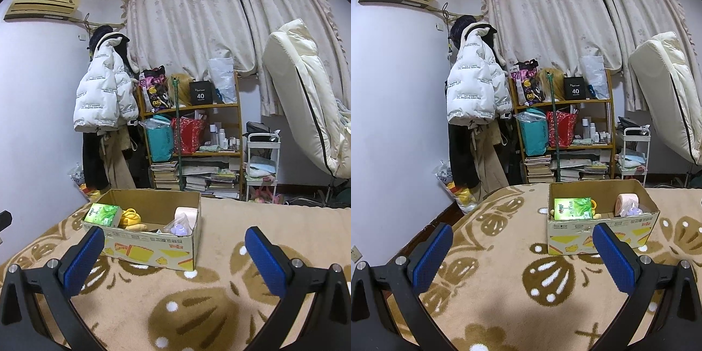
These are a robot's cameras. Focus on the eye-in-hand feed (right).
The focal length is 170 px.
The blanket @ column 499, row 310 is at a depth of 23 centimetres.
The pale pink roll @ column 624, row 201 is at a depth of 36 centimetres.
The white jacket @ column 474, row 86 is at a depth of 79 centimetres.
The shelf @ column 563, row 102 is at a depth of 102 centimetres.
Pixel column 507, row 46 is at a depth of 107 centimetres.
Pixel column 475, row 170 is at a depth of 117 centimetres.
